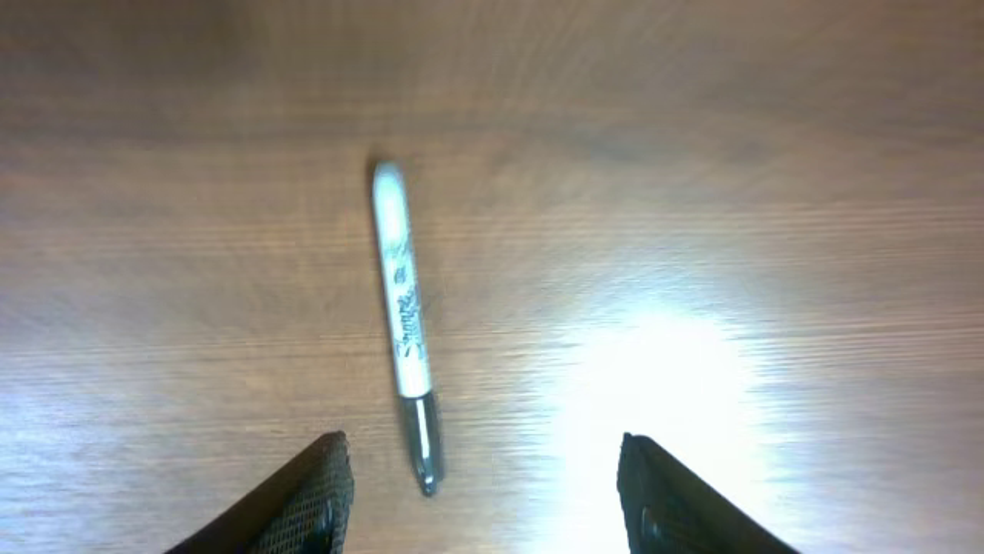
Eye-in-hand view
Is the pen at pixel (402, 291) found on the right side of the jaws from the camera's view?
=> Nope.
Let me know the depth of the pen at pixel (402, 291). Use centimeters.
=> 18.8
